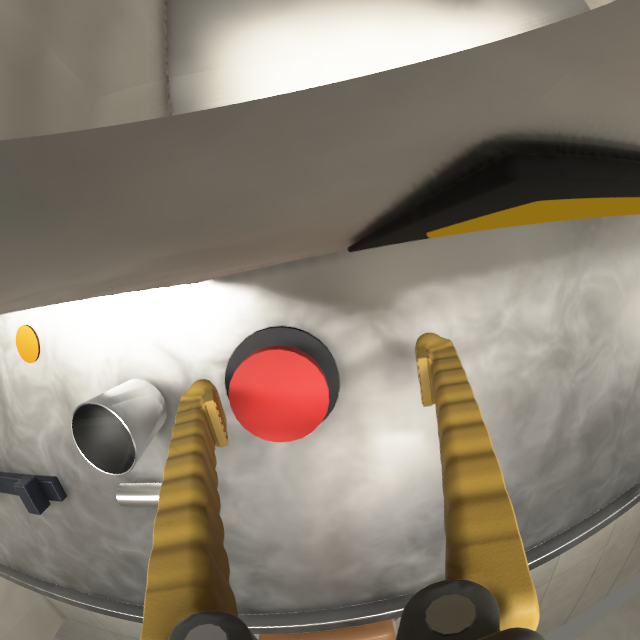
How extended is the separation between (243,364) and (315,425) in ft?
0.217

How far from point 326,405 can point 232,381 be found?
0.219 ft

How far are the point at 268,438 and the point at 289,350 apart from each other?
0.222 feet

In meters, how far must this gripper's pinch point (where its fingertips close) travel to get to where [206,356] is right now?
0.093

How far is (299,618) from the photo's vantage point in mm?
291

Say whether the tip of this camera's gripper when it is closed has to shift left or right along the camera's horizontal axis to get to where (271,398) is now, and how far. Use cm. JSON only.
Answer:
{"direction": "left", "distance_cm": 3.2}

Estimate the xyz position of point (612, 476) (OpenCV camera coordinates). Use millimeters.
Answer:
(413, 221, 294)

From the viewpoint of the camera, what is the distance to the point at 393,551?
289 mm

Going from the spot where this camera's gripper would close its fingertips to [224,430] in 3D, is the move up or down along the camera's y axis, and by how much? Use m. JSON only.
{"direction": "down", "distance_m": 0.024}

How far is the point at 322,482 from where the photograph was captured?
0.889 ft

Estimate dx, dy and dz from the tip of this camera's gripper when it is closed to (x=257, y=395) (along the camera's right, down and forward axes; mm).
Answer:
(-42, 7, -10)

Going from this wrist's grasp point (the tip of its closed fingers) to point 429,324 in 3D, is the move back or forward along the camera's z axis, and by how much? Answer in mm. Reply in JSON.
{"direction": "forward", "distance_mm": 23}

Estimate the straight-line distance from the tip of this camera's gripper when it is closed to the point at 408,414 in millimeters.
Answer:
90

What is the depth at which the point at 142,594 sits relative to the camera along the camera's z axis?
0.300 metres

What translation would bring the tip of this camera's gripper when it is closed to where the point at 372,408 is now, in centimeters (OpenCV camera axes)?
(4.4, 2.7, 3.2)

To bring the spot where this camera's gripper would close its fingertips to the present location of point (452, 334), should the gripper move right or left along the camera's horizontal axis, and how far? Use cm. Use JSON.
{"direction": "right", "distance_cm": 11.0}

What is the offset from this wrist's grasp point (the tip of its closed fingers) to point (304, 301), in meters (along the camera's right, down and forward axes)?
(-0.010, -0.059, 0.017)

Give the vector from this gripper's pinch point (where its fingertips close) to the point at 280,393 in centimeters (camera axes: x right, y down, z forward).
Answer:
(-2.6, 0.5, -1.0)

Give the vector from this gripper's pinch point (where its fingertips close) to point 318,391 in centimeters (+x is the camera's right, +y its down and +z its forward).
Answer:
(0.0, 0.3, -0.9)

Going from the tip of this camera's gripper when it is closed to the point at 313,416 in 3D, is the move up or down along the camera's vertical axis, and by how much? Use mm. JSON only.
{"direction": "down", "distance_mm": 22}
